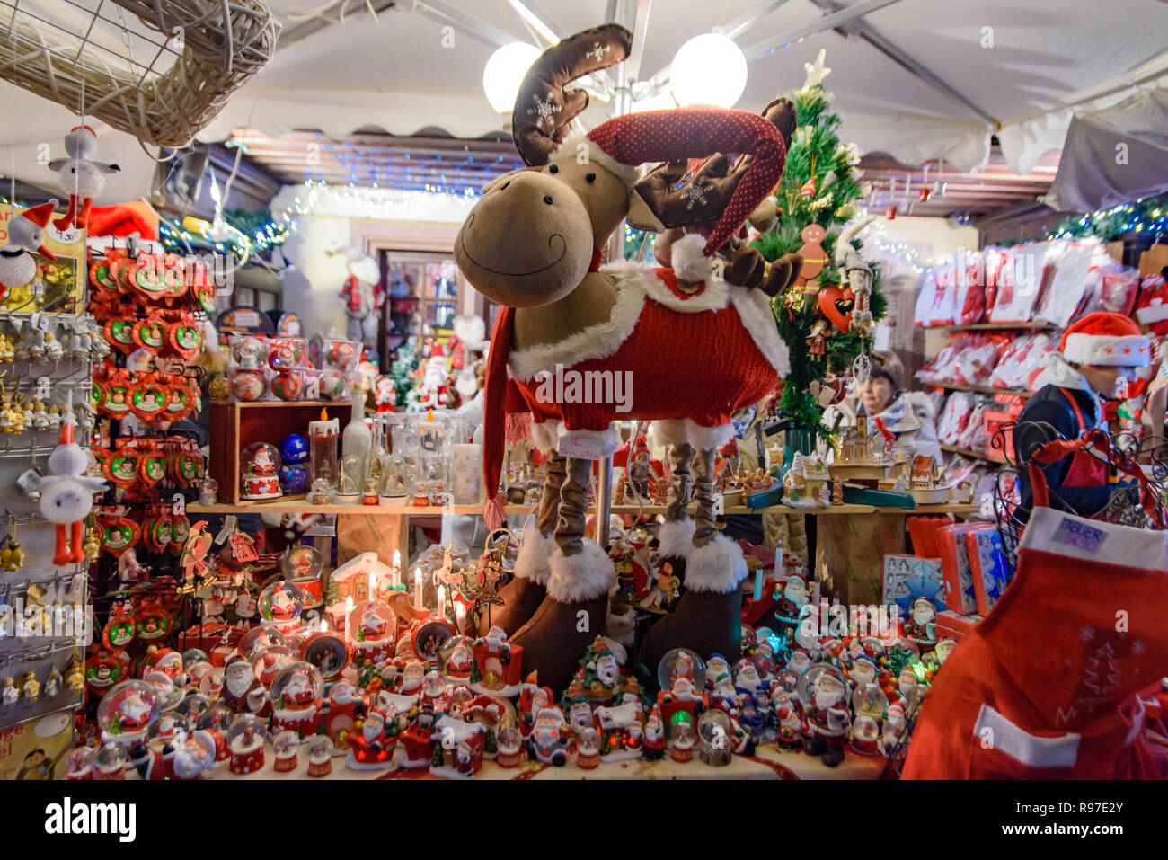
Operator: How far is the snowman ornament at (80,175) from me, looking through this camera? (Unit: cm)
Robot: 121.0
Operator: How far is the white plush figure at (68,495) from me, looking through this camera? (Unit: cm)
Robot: 117.7
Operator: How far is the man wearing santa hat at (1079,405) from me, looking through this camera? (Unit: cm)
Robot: 180.0
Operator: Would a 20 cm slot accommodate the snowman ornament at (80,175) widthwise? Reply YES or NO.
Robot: YES.
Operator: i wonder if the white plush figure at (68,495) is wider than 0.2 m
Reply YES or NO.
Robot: NO.
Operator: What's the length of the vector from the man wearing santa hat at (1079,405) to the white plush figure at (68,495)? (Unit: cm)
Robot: 201.5
